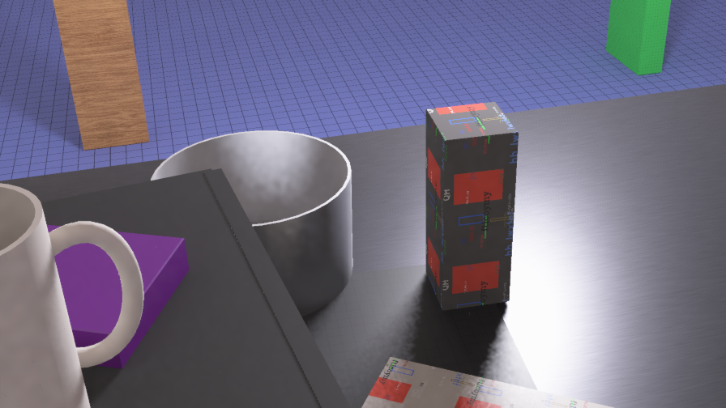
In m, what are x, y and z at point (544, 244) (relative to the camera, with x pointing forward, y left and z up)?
(1.023, -0.198, -0.045)

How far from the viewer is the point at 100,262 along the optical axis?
52.9 cm

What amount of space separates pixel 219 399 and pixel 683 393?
0.500m

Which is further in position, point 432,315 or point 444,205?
point 432,315

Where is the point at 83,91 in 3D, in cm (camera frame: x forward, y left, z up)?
(264.5, 78.7, 31.8)

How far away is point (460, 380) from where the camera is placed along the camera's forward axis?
2.606 feet

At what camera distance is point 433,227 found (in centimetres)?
91.9

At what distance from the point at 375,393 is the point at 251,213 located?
1.146ft

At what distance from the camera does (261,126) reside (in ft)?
9.304

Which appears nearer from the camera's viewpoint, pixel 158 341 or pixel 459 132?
pixel 158 341

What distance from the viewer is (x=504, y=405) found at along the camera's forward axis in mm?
765

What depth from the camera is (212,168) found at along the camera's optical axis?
1026 mm

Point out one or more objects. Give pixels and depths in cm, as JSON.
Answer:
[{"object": "box", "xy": [469, 204], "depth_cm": 86.7}, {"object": "mug", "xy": [40, 308], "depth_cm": 39.6}]

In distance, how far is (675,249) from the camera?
1006 mm

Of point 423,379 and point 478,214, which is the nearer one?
point 423,379

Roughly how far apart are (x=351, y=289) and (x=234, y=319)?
17.59 inches

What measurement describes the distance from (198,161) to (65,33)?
1720mm

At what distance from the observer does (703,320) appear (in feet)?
2.955
